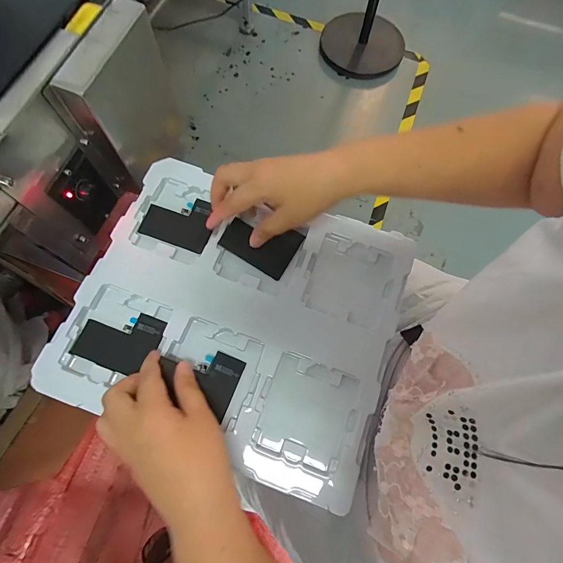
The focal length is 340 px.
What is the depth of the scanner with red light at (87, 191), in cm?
38.6
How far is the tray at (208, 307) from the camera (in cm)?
34.7
